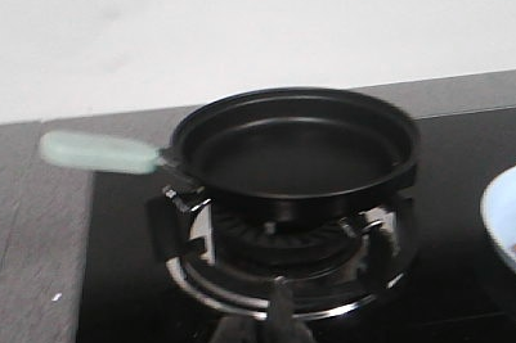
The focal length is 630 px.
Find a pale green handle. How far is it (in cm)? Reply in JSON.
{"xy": [63, 148], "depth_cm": 33.7}
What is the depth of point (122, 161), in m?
0.352
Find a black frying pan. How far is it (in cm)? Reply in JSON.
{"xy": [295, 154], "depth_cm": 45.3}
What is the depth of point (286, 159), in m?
0.448
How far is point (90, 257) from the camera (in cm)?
45.7
